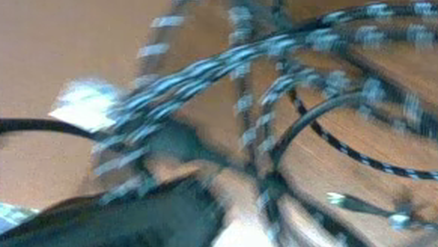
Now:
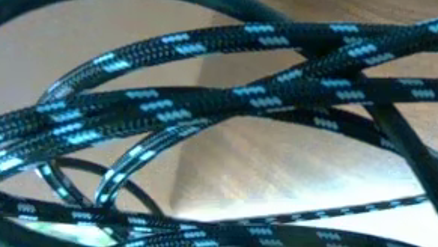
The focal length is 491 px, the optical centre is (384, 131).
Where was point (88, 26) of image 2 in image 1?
out of view
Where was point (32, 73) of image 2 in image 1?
out of view
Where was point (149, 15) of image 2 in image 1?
out of view
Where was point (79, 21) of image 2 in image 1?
out of view
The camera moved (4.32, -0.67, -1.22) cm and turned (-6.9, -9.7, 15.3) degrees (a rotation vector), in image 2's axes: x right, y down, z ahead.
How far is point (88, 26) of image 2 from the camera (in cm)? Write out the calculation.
Same point in image 1: out of view, so can't triangulate
Estimated depth ≈ 67.6 cm
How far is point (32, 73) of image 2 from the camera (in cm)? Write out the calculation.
Same point in image 1: out of view, so can't triangulate
Estimated depth ≈ 64.8 cm
